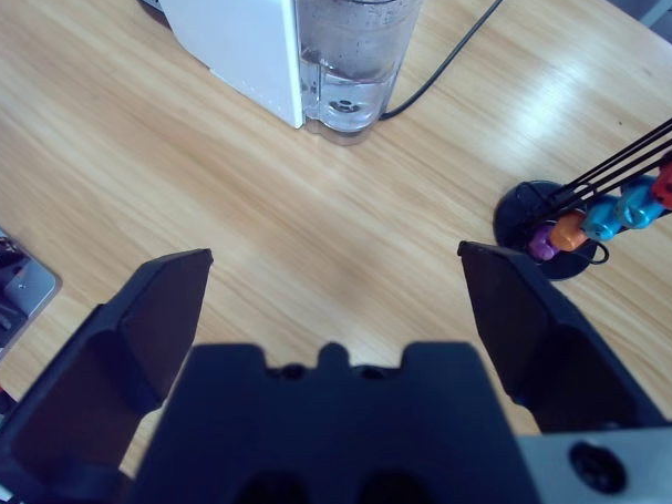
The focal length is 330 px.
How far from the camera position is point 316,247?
34.0 centimetres

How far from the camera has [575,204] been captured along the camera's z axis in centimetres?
27.9

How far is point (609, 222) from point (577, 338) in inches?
9.39

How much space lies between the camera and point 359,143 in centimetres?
37.1

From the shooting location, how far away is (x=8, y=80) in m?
0.373

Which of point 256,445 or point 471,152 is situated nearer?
point 256,445

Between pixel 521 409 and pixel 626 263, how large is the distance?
20.3 cm

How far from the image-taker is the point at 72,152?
0.353 meters

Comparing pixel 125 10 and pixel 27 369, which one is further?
pixel 125 10

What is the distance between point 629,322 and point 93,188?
1.891 ft

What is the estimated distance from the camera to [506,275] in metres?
0.092

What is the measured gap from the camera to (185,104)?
374mm

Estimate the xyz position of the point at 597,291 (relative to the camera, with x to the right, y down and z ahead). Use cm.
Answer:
(27.6, 4.2, 34.2)

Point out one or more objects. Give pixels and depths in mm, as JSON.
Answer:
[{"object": "rack", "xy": [595, 211], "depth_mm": 253}]

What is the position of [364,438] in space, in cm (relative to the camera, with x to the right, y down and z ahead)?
(0.4, 2.6, 4.4)

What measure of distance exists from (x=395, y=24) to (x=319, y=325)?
9.87 inches

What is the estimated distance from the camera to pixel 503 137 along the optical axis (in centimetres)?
38.2
